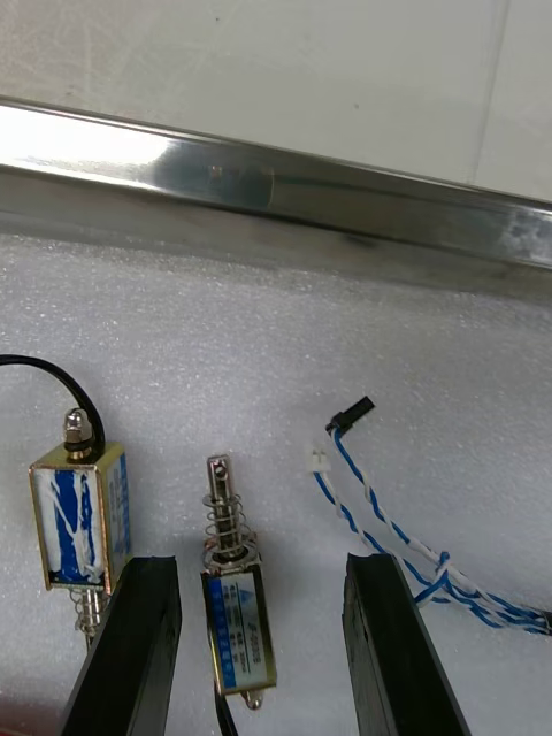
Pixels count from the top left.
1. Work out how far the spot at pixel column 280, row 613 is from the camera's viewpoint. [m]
The spot at pixel column 280, row 613 appears at a camera distance of 0.117 m.
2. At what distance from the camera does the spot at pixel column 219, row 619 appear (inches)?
From the lens, the spot at pixel column 219, row 619 is about 3.9 in away.
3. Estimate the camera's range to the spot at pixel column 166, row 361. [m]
The camera sees the spot at pixel column 166, row 361 at a depth of 0.107 m.
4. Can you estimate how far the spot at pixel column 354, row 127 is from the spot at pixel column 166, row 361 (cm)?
Between the spot at pixel column 166, row 361 and the spot at pixel column 354, row 127, the distance is 7.2 cm.
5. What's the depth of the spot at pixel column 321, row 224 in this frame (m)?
Looking through the camera, the spot at pixel column 321, row 224 is about 0.081 m away.
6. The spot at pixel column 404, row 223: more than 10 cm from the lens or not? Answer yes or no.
no
